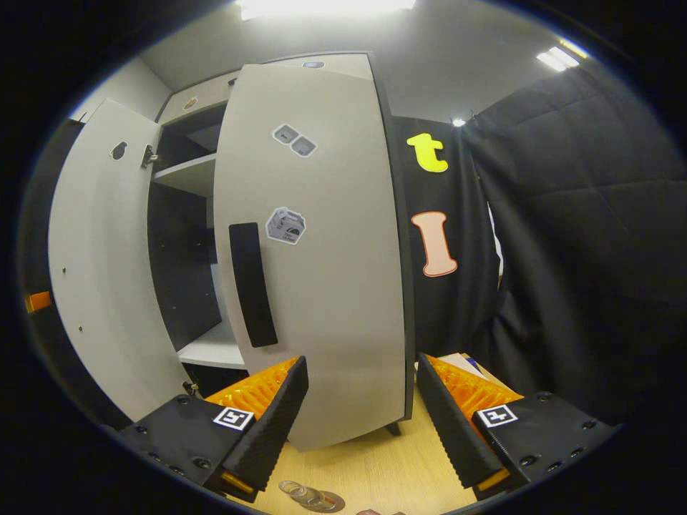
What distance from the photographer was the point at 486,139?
77.5 centimetres

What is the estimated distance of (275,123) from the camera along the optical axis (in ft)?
0.913

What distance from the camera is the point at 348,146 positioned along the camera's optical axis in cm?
30.9

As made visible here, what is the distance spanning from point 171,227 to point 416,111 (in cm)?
129.4

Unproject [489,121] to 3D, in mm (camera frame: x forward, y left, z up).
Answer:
(718, -660, 734)

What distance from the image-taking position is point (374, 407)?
354 mm

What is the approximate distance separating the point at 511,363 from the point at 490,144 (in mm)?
1164

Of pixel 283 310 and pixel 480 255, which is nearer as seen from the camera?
pixel 283 310

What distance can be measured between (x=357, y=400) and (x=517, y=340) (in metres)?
0.854

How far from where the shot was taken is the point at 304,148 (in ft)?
0.963

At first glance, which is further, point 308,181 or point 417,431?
point 417,431

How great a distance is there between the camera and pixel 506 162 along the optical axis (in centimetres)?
69.8

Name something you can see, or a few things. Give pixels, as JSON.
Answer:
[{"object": "dark coaster", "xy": [329, 501]}, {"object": "wooden table", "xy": [374, 465]}, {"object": "clear bottle", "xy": [301, 492]}]

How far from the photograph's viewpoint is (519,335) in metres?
0.724

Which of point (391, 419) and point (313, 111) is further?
point (391, 419)

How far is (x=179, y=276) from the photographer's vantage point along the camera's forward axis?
0.463 m

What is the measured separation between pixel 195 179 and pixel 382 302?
489 millimetres

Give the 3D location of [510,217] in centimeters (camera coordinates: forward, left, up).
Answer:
(76.2, -70.2, 19.8)
